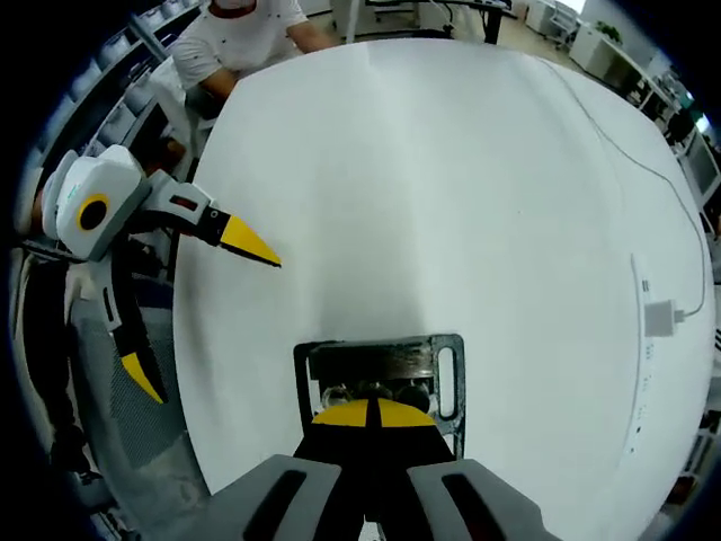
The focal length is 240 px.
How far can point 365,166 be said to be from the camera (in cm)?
21.0

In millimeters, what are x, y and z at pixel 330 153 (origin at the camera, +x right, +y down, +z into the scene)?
(-44, -138, 218)

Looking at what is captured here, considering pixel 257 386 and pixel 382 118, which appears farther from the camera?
pixel 382 118

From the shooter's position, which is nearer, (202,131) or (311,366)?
(311,366)

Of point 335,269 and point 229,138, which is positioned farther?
point 229,138

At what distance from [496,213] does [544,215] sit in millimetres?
56

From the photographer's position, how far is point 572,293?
0.547 ft

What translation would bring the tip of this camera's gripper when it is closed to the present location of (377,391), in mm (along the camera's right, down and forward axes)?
(-1, 0, 6)

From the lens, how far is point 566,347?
0.527ft

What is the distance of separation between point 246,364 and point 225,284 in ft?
0.272

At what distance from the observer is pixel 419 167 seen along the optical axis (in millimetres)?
203

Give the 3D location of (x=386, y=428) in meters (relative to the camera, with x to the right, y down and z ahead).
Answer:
(0.005, 0.054, 0.079)

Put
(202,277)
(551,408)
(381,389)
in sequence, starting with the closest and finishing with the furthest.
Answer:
(381,389)
(551,408)
(202,277)

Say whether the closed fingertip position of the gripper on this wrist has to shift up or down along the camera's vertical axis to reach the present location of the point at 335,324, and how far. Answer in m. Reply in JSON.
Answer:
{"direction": "up", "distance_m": 0.032}

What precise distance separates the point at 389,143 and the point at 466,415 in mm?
263

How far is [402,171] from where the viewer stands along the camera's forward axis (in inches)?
8.05

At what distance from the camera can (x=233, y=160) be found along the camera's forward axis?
240 millimetres

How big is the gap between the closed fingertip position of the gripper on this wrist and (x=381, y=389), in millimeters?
7

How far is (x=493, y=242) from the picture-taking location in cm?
18.4

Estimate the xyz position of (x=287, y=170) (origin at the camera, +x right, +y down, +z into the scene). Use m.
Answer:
(-0.090, -0.124, 0.222)

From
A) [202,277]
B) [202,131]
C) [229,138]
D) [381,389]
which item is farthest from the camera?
[202,131]

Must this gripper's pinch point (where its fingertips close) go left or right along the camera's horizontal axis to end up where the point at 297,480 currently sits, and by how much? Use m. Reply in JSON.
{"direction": "left", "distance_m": 0.024}

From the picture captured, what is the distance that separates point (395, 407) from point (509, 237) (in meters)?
0.170

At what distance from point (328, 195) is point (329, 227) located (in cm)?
3.3

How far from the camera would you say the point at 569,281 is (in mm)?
169

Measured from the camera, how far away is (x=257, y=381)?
191mm

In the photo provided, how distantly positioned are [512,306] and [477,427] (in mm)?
107
